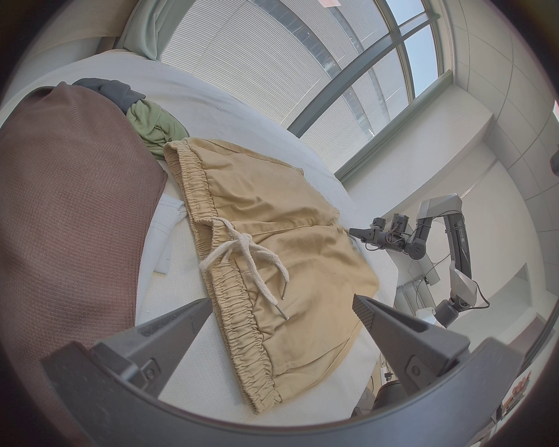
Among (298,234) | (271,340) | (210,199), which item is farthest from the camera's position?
(298,234)

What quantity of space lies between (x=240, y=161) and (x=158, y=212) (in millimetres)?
191

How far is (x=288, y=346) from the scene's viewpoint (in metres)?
0.127

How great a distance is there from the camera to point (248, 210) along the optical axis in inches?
7.71

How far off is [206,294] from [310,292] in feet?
0.462

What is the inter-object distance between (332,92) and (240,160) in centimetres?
141.8

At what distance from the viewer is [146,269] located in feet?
0.308

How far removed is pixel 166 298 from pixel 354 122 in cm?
202.8

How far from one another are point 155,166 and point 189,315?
0.176 metres

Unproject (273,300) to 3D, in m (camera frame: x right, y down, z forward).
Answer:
(-0.006, 0.077, 0.143)

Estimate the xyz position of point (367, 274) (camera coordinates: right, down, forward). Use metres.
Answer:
(0.269, 0.152, 0.404)

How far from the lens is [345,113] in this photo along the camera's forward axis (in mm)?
1287

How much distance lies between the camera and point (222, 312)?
0.118 metres

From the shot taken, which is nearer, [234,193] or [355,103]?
[234,193]

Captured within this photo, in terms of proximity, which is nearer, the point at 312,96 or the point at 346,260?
the point at 346,260

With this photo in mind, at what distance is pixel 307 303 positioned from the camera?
0.603ft

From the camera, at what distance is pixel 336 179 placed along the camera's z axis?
4.027 feet

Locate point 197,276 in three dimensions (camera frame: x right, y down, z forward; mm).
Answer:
(-79, 51, 131)

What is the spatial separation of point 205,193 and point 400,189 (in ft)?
7.202

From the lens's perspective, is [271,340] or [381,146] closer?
[271,340]

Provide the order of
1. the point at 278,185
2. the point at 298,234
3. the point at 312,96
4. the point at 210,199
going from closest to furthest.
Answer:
the point at 210,199
the point at 298,234
the point at 278,185
the point at 312,96

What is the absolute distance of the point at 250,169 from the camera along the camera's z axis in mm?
284

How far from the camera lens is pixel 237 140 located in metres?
0.360
